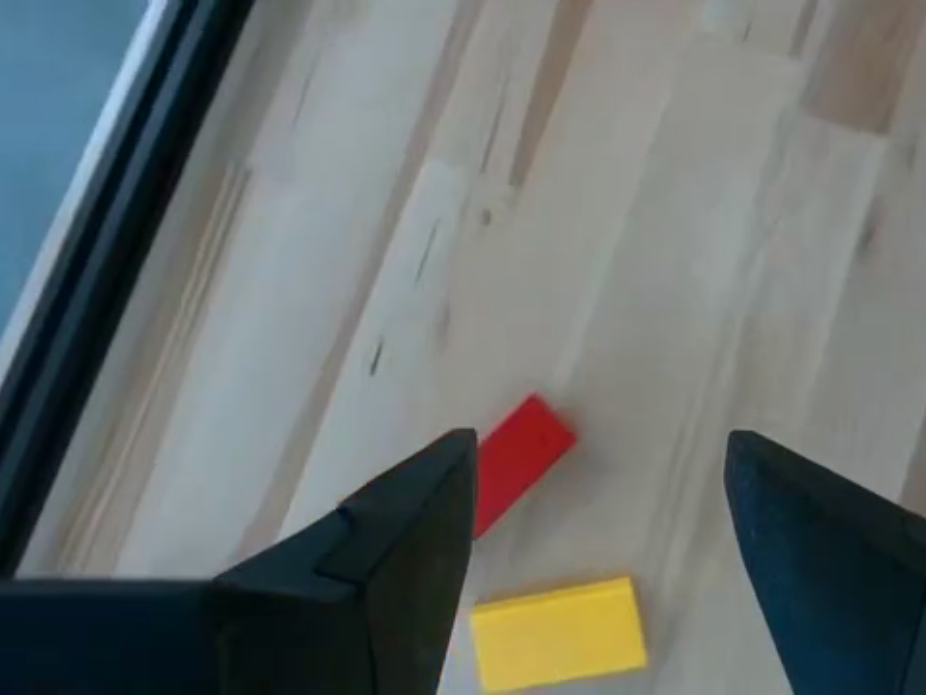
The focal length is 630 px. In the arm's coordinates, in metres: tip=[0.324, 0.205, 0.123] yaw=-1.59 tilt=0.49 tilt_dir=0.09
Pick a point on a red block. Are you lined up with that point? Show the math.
Red block: pixel (533, 437)
Going straight down, the gripper lands at: (604, 451)
Offset right in the image ~ -0.027 m
Offset up in the image ~ 0.005 m
Image right, in the arm's axes = (cos(yaw), sin(yaw)) = (cos(-1.59), sin(-1.59)) = (-0.019, -1.000)
Image up, in the arm's axes = (-sin(yaw), cos(yaw)) = (1.000, -0.019)
Move = offset right * image right + offset up * image up = -0.027 * (-0.019, -1.000) + 0.005 * (1.000, -0.019) = (0.006, 0.027) m
Goal = tip + move = (0.324, 0.205) + (0.006, 0.027) = (0.330, 0.232) m
Distance to move = sqrt(0.006**2 + 0.027**2) = 0.028 m
Lined up (within 0.02 m)? 0.028 >= 0.02, so no
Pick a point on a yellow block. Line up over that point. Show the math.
Yellow block: pixel (558, 636)
Going straight down, the gripper lands at: (604, 451)
Offset right in the image ~ -0.018 m
Offset up in the image ~ -0.065 m
Image right, in the arm's axes = (cos(yaw), sin(yaw)) = (cos(-1.59), sin(-1.59)) = (-0.019, -1.000)
Image up, in the arm's axes = (-sin(yaw), cos(yaw)) = (1.000, -0.019)
Move = offset right * image right + offset up * image up = -0.018 * (-0.019, -1.000) + (-0.065) * (1.000, -0.019) = (-0.065, 0.019) m
Goal = tip + move = (0.324, 0.205) + (-0.065, 0.019) = (0.259, 0.224) m
Distance to move = sqrt((-0.065)**2 + 0.019**2) = 0.068 m
Lined up already (within 0.02 m)? 0.068 >= 0.02, so no
